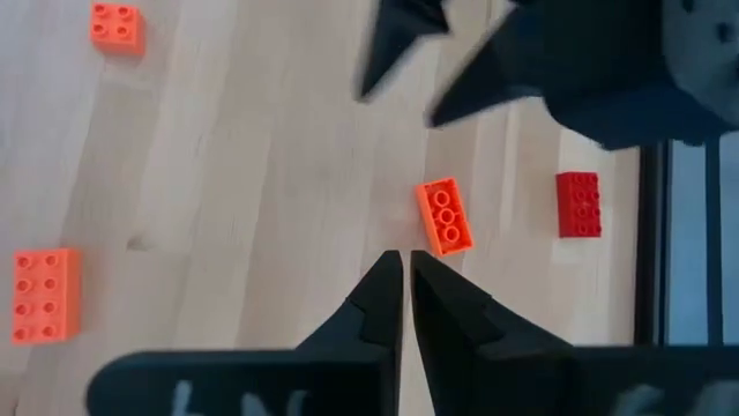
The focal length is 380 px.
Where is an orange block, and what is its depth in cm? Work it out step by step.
Pixel: (47, 290)
Edge pixels: (46, 250), (46, 342)
Size in the image = 342 - 250 = 92 px
True size ≈ 6.4 cm
Distance from the camera = focal length · true size / size in the image = 380 · 6.4 / 92 = 26.4 cm
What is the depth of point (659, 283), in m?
0.38
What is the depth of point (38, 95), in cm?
29.1
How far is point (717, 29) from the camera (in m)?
0.10
